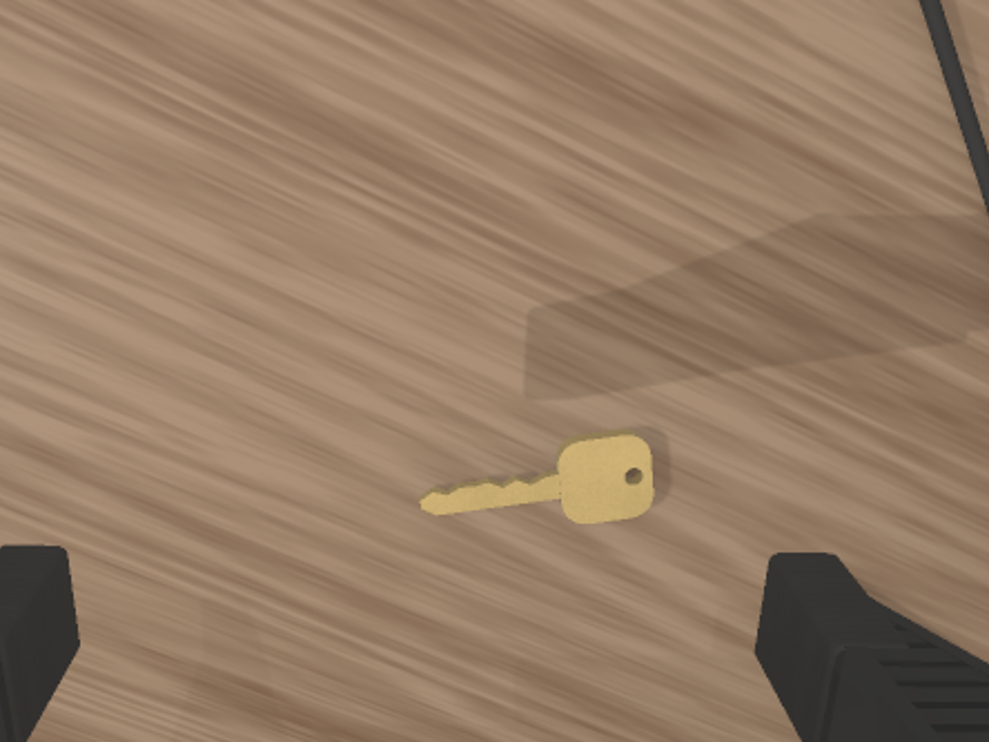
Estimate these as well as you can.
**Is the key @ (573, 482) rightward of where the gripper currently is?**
Yes

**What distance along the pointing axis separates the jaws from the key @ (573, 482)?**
~2.5 in

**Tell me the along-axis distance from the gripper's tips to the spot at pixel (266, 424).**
~2.6 in

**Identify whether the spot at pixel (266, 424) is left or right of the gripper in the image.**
Left

